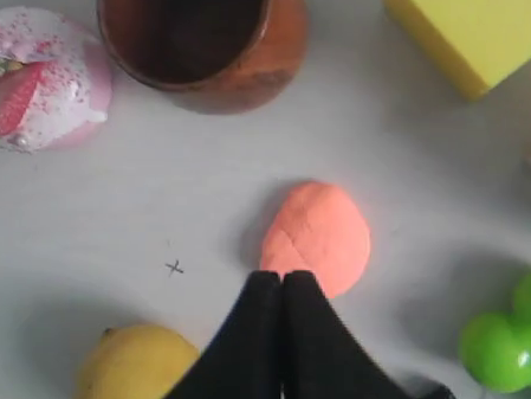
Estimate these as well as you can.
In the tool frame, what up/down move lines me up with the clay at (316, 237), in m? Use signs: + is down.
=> 0.054
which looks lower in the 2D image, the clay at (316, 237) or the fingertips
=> the fingertips
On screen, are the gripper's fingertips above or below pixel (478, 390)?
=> above
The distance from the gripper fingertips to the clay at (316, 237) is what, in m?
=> 0.142
